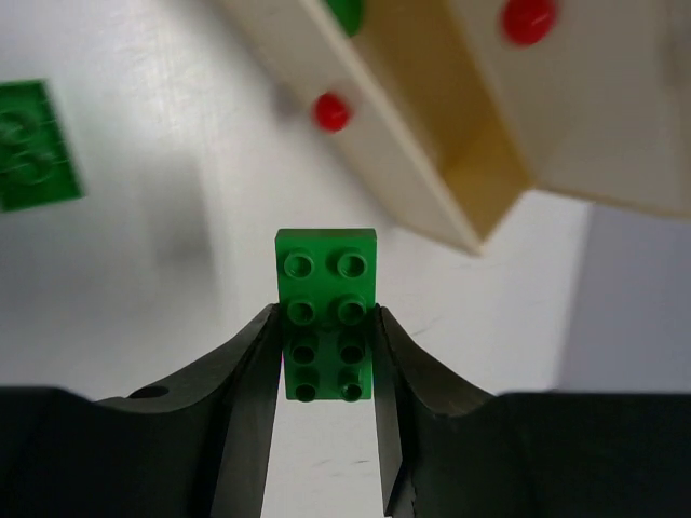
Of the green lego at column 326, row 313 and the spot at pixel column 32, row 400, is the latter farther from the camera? No
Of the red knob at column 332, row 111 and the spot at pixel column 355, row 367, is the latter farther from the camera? No
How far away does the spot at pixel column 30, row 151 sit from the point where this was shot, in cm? About 16.9 cm from the camera.
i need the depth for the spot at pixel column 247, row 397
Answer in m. Its depth is about 0.092 m.
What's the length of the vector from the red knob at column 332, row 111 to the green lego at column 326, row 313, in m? Close to 0.106 m.
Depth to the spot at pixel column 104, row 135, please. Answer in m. 0.197 m or so.
